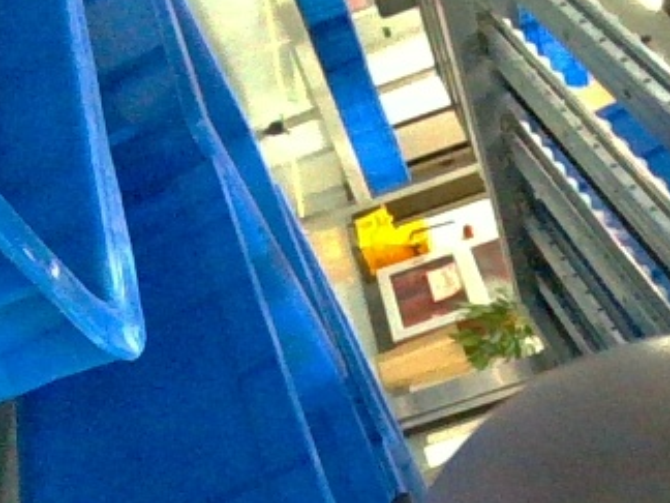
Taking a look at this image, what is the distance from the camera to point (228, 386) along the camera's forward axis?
456mm

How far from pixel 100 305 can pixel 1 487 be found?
0.33 meters

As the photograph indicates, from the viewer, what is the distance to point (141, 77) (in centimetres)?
69.4

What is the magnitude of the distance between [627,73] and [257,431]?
477 mm

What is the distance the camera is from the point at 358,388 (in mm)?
905

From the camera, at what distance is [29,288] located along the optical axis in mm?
152

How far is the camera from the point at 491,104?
3.988 ft

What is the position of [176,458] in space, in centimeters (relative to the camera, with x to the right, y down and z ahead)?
(-8.1, 10.8, 43.2)

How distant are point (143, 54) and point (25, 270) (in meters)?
0.60

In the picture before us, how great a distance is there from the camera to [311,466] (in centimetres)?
40.3

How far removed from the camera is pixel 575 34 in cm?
80.7

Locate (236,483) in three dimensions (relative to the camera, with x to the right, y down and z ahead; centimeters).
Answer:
(-4.8, 11.5, 41.0)

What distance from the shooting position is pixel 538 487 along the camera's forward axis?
73 mm

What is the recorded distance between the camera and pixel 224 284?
0.52 m

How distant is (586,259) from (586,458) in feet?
3.94

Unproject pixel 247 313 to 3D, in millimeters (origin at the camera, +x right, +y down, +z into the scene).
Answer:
(-50, 36, 491)

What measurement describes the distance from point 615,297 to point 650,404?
106.6 centimetres
